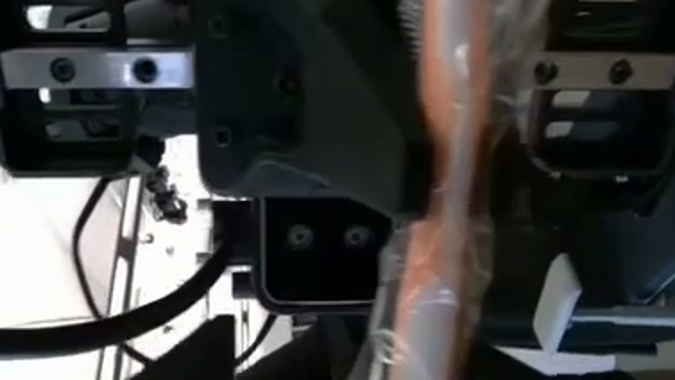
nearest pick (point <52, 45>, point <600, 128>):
point <52, 45>
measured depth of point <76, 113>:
14.8 centimetres
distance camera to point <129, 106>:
14.8 centimetres
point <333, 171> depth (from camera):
9.7 centimetres
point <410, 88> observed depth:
8.2 centimetres
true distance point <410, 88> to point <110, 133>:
9.9 centimetres
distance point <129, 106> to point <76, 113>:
1.5 centimetres
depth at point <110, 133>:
15.1 centimetres
